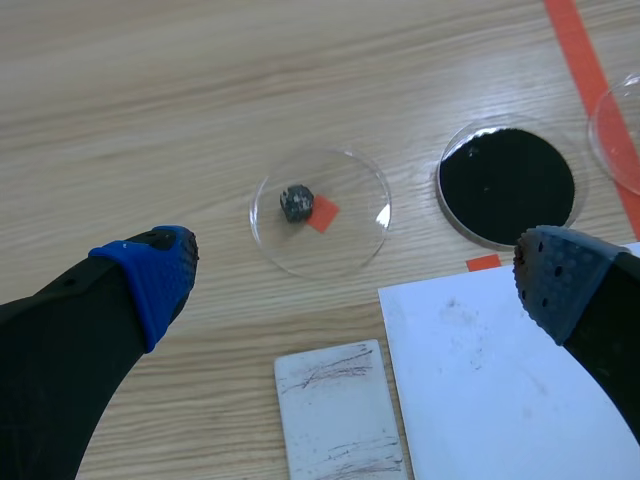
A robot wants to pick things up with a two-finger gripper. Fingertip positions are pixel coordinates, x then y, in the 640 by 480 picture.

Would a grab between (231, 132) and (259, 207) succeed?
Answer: No

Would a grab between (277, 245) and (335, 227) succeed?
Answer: No

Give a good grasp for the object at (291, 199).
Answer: [[270, 222], [330, 195]]

